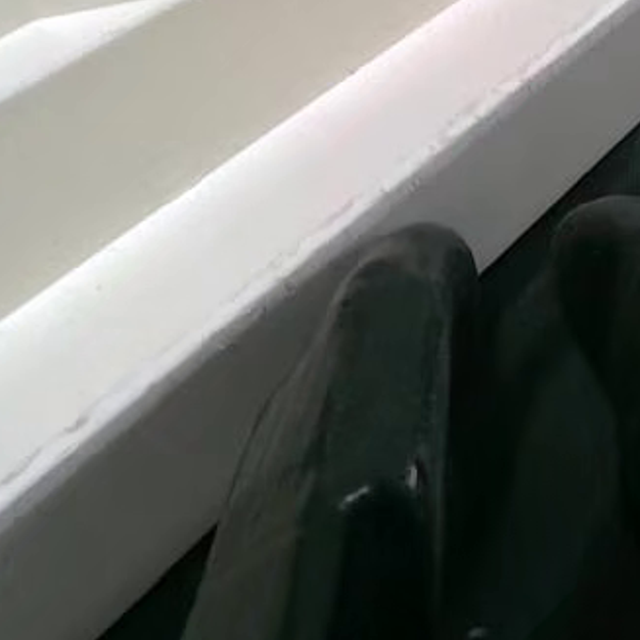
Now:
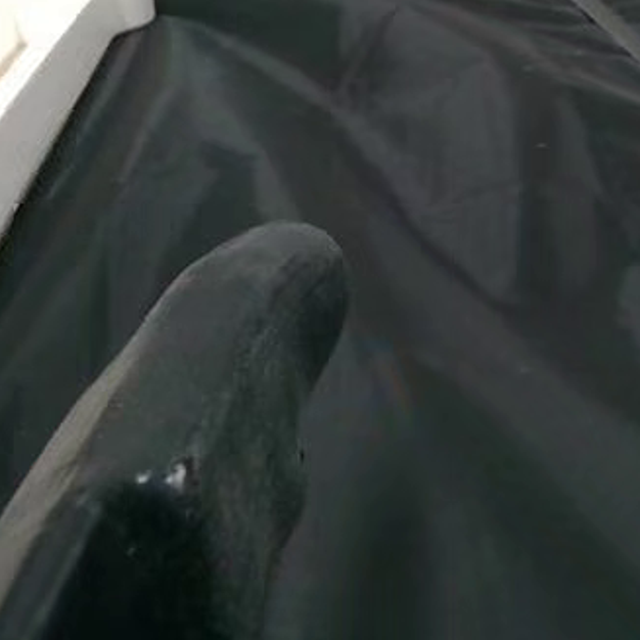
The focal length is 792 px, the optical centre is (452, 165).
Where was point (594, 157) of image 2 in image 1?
out of view
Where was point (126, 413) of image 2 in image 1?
on the gripper
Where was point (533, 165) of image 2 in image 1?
out of view
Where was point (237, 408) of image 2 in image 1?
on the gripper
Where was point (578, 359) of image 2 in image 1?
out of view
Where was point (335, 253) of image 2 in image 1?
on the gripper
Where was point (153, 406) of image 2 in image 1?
on the gripper
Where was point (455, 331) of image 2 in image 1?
out of view
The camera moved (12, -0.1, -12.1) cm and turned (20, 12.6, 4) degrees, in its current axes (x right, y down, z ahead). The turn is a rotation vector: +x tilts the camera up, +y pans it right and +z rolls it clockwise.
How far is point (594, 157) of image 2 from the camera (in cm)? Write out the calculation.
Same point in image 1: out of view, so can't triangulate
Depth by eye: about 33.5 cm
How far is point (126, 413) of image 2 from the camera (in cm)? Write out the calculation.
Same point in image 1: it moves with the camera, so can't triangulate
Depth by eye: about 6.2 cm
